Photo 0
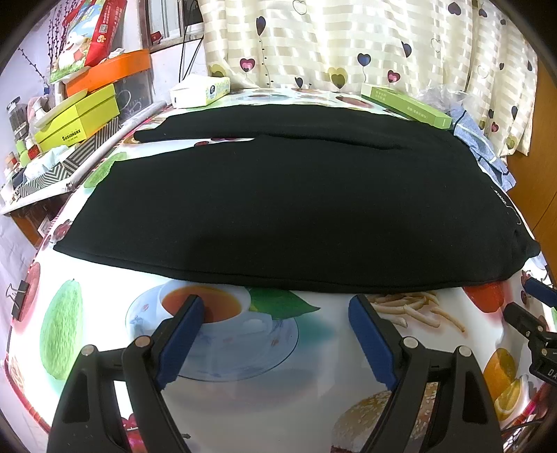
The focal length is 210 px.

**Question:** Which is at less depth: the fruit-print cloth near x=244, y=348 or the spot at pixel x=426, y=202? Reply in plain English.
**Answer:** Depth-wise, of the fruit-print cloth near x=244, y=348 and the spot at pixel x=426, y=202, the nearer is the fruit-print cloth near x=244, y=348.

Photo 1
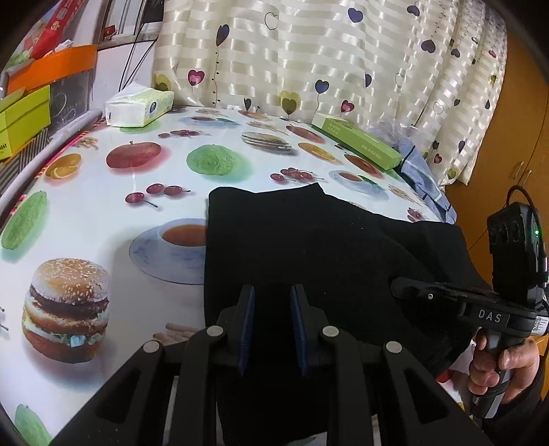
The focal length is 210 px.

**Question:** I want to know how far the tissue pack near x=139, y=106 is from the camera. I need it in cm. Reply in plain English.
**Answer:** The camera sees the tissue pack near x=139, y=106 at a depth of 26.4 cm.

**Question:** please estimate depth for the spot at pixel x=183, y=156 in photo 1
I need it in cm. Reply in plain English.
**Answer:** Seen from the camera, the spot at pixel x=183, y=156 in photo 1 lies at a depth of 25.1 cm.

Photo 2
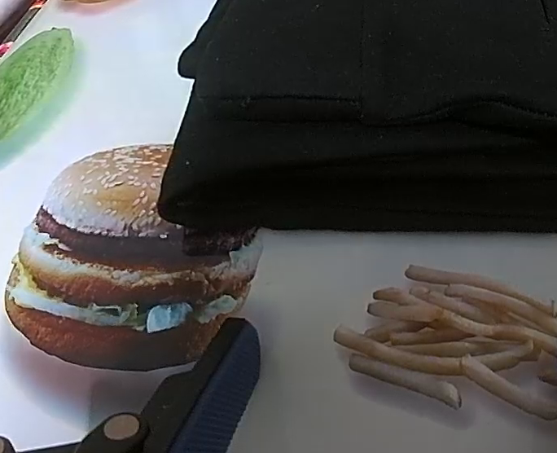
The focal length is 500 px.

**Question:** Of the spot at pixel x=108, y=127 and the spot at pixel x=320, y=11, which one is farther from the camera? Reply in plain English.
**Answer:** Of the two, the spot at pixel x=320, y=11 and the spot at pixel x=108, y=127, the farther is the spot at pixel x=108, y=127.

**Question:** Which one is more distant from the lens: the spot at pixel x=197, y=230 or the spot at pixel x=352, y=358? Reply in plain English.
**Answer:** Of the spot at pixel x=197, y=230 and the spot at pixel x=352, y=358, the one sitting further away is the spot at pixel x=197, y=230.

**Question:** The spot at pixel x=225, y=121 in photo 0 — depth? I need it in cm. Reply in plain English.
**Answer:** Relative to the camera, the spot at pixel x=225, y=121 in photo 0 sits at a depth of 28.6 cm.

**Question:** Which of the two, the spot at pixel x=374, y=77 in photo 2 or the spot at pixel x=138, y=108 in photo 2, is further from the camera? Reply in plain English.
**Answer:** Comparing the spot at pixel x=374, y=77 in photo 2 with the spot at pixel x=138, y=108 in photo 2, the object at greater depth is the spot at pixel x=138, y=108 in photo 2.

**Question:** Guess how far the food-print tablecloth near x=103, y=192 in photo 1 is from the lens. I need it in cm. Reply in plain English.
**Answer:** The distance from the camera to the food-print tablecloth near x=103, y=192 in photo 1 is 17.0 cm.

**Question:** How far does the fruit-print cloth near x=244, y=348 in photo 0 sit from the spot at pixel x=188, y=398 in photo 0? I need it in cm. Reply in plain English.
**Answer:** The distance from the spot at pixel x=188, y=398 in photo 0 to the fruit-print cloth near x=244, y=348 in photo 0 is 4.4 cm.

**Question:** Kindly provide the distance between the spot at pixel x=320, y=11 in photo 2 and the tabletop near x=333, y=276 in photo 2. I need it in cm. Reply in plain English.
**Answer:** The real-world distance between the spot at pixel x=320, y=11 in photo 2 and the tabletop near x=333, y=276 in photo 2 is approximately 8.7 cm.

